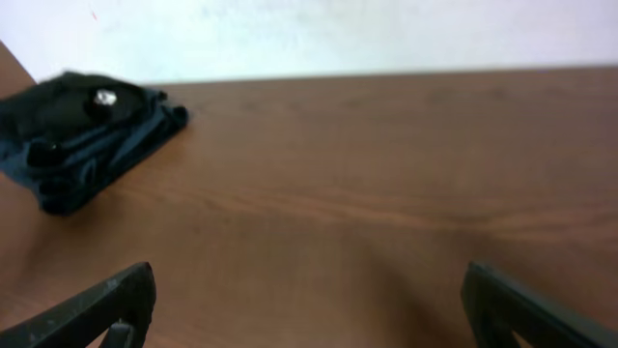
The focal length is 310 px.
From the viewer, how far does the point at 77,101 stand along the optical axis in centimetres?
50.2

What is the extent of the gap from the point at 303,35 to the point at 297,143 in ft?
0.764

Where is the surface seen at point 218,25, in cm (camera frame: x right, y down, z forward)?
(-17.3, -29.1, 61.8)

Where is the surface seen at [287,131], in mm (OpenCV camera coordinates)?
(-31, -67, 516)

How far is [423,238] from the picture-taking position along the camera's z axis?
0.329 meters

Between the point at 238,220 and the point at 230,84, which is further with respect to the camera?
the point at 230,84

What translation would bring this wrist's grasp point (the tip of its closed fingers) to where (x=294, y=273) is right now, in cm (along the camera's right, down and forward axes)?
(-1.2, 7.0, 23.3)

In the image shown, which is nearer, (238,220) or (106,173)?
(238,220)

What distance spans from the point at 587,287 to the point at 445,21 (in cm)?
41.5

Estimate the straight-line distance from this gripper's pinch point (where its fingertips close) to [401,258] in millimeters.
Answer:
249

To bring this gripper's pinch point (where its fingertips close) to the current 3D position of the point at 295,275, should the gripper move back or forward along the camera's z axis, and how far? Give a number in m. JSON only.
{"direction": "forward", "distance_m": 0.231}

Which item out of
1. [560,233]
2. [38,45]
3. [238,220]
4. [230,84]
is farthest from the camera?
[38,45]

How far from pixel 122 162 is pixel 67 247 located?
15.1cm

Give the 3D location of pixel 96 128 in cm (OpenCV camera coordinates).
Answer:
(-34.0, -7.2, 50.2)

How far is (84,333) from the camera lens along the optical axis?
6.7 centimetres

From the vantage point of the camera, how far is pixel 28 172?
44.6 centimetres

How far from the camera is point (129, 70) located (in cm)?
76.5

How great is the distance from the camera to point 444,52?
0.535 m

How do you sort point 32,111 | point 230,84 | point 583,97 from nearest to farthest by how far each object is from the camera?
point 583,97, point 32,111, point 230,84

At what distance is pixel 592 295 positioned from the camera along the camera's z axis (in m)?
0.261

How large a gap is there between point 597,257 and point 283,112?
0.452 meters

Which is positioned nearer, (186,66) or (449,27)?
(449,27)

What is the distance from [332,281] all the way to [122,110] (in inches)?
17.94

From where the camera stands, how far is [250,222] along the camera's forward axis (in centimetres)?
39.0

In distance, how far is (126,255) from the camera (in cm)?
38.9

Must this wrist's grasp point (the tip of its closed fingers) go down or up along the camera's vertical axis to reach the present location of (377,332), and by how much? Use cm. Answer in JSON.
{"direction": "down", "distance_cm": 10.5}
